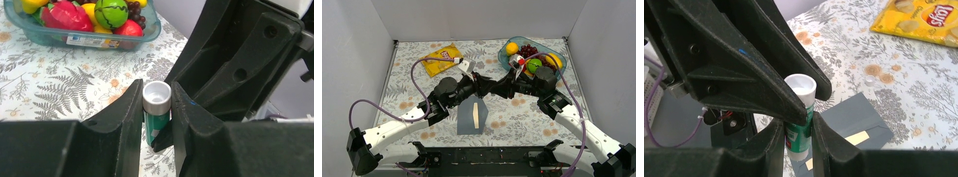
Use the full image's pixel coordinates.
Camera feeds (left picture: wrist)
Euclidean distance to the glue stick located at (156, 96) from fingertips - 1.5 centimeters
